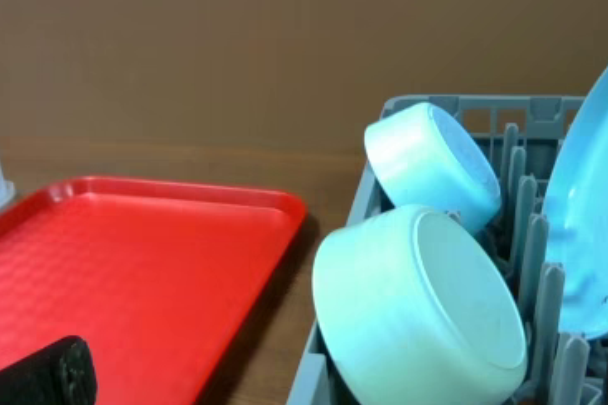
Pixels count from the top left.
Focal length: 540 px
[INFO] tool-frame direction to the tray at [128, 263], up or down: Down
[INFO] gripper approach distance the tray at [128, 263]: 31 centimeters
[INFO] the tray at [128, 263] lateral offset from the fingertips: Left by 19 centimeters
